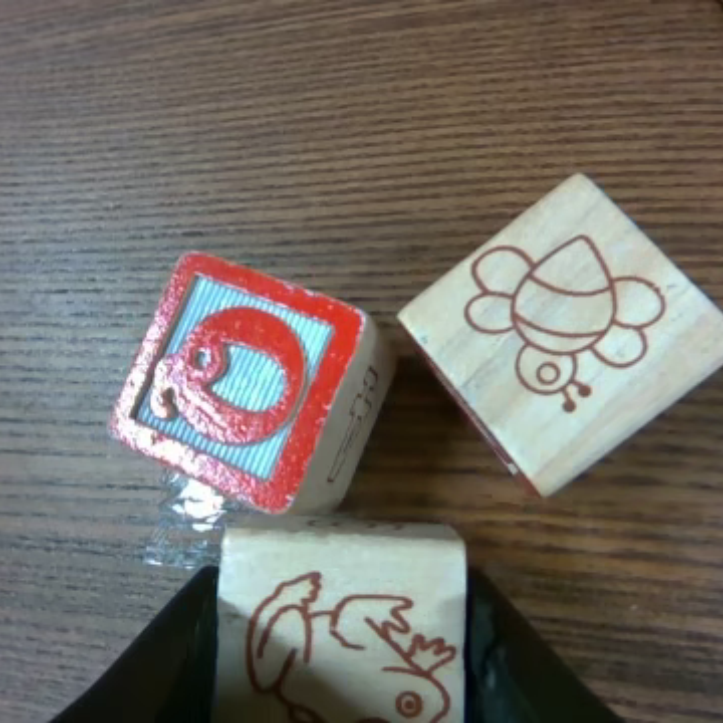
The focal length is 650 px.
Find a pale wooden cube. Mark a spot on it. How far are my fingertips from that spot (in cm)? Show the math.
Where the fingertips would meet: pixel (339, 599), depth ≈ 9.5 cm
Pale wooden cube: pixel (569, 332), depth ≈ 8.0 cm
Ahead = object depth - fingertip depth = 8.0 - 9.5 = -1.5 cm
Right of the fingertips ≈ 2.8 cm
Down from the fingertips ≈ -3.8 cm
Total distance = sqrt(ahead^2 + right^2 + down^2) = sqrt((-1.5)^2 + 2.8^2 + (-3.8)^2) = 5.0 cm
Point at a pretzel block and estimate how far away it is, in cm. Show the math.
Pixel: (264, 362)
Opposite edges: (214, 486), (296, 288)
Size in the image = sqrt((296 - 214)^2 + (486 - 288)^2) = 214 px
Physical size ≈ 2.9 cm
Depth = focal length * physical size / size in the image = 650 * 2.9 / 214 = 8.8 cm
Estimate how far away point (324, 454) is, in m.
0.090
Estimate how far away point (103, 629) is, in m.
0.118
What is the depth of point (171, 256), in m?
0.129
